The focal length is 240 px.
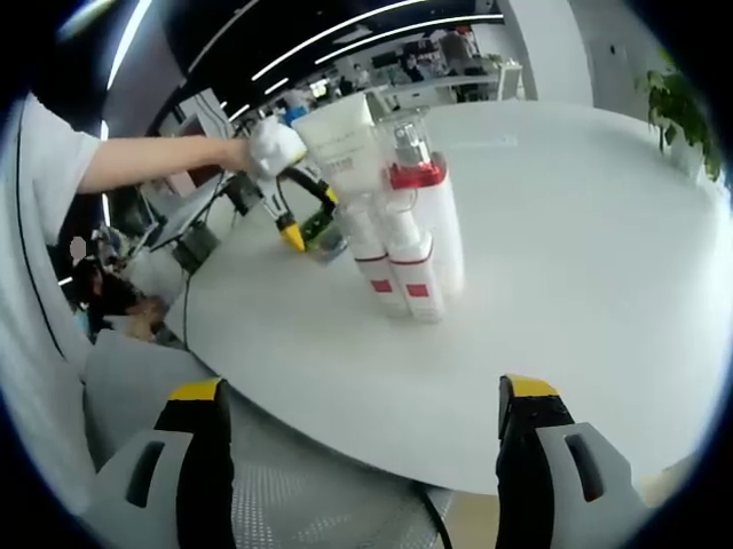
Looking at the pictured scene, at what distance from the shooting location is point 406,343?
209 mm

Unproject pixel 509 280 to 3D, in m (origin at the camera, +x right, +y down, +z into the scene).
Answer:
(0.142, 0.005, 0.206)

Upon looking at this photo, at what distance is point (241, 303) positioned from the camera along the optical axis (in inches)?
14.09

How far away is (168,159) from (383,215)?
0.36m

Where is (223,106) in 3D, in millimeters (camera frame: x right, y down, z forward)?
(-2663, -3247, 3250)

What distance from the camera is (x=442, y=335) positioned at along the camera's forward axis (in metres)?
0.20

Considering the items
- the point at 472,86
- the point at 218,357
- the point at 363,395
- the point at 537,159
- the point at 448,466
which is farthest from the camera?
the point at 472,86

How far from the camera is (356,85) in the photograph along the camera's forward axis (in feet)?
10.49

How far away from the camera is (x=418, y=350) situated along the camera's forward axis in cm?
19.9

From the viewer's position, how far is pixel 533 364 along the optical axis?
5.81 inches

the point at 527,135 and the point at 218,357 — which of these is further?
the point at 527,135

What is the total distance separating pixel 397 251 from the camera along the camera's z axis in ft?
0.52

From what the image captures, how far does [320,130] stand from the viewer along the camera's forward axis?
0.15m

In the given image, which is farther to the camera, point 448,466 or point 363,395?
point 363,395

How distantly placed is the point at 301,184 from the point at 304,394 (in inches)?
12.20

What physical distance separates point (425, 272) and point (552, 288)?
0.14 meters

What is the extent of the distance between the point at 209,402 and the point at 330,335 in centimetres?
18.0

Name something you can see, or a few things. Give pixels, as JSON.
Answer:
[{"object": "green plant", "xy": [682, 110]}]
